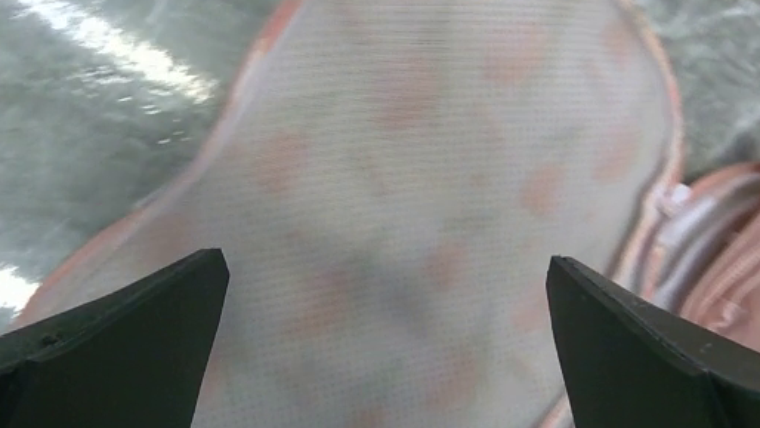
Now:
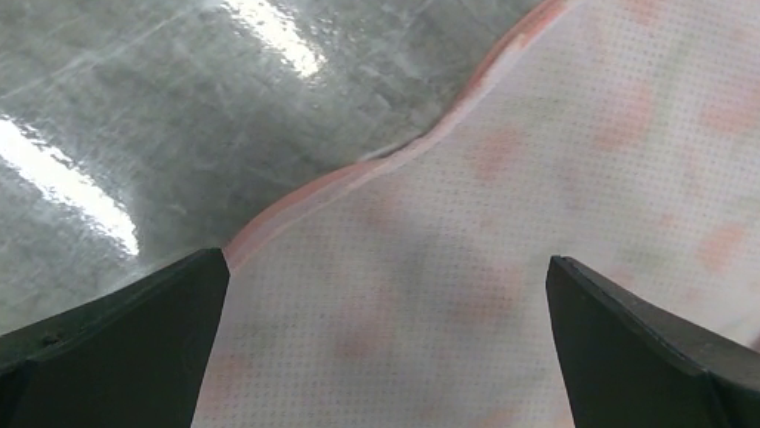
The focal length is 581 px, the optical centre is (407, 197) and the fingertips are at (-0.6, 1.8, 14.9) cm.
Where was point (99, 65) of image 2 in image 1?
out of view
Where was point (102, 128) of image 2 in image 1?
out of view
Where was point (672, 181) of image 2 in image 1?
[472, 141]
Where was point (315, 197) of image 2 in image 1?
[94, 255]
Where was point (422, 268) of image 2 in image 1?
[236, 296]
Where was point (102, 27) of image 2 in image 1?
out of view
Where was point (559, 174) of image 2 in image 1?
[355, 165]
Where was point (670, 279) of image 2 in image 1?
[504, 234]
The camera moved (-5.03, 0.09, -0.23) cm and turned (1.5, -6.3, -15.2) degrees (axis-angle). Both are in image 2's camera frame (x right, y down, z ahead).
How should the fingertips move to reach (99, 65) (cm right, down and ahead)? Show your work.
Same point in image 1: out of view, so can't triangulate
Depth: about 16.9 cm
Right of the camera: about -9.1 cm
Down from the camera: about -3.9 cm
From the fingertips = (right, down, depth) - fingertips = (-9.1, -3.9, 16.9) - (-0.6, 1.8, 14.9) = (-8.5, -5.7, 2.0) cm
If I closed now, would that point be between the fingertips? no
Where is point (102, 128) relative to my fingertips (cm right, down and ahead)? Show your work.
Same point in image 1: out of view, so can't triangulate
Depth: about 17.2 cm
Right of the camera = (x - centre x) * depth / focal length = (102 - 407) * 17.2 / 581 = -9.0 cm
Down from the camera = (y - centre y) * depth / focal length = (128 - 197) * 17.2 / 581 = -2.0 cm
From the fingertips = (right, down, depth) - fingertips = (-9.0, -2.0, 17.2) - (-0.6, 1.8, 14.9) = (-8.4, -3.8, 2.3) cm
If I closed now, would that point be between the fingertips? no
